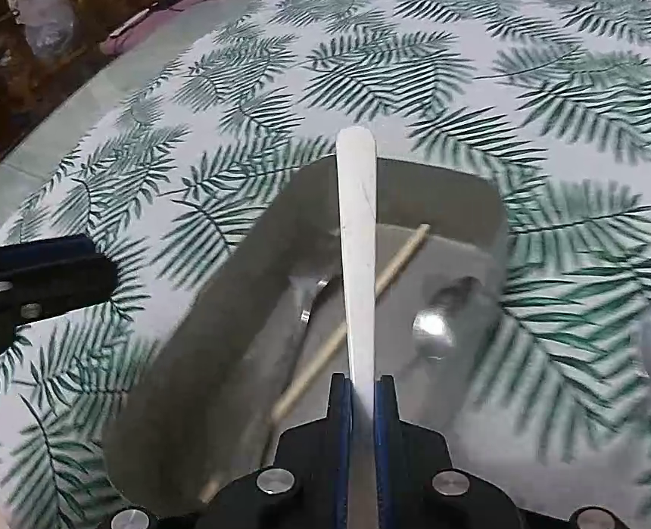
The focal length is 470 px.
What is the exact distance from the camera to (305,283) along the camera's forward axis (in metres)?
0.278

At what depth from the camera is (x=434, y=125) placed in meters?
0.347

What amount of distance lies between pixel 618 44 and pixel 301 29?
39.3 centimetres

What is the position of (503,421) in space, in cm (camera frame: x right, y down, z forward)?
(8.1, 7.2, 19.4)

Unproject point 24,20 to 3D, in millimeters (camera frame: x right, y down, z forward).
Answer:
(-1205, -960, 1369)

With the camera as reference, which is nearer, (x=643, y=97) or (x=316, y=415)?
(x=316, y=415)

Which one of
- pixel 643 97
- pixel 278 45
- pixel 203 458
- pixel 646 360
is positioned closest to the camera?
pixel 646 360

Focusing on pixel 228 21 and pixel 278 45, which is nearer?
pixel 278 45

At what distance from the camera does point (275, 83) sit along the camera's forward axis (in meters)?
0.469

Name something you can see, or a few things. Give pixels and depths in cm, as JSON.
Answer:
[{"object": "grey tray", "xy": [440, 204], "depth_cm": 24.7}, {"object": "metal spoon", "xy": [440, 330], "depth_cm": 21.7}, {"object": "metal fork", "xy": [310, 295], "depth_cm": 27.1}, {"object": "white fork", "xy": [356, 250], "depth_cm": 13.5}]

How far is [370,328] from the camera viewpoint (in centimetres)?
12.7

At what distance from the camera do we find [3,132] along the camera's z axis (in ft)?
3.272

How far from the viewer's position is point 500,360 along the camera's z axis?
0.699ft

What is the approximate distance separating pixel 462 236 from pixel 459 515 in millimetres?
201

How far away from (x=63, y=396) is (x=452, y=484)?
0.977 feet

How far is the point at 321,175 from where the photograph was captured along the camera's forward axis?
0.267 m

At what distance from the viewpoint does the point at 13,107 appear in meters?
1.012

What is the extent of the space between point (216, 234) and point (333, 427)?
0.851 feet
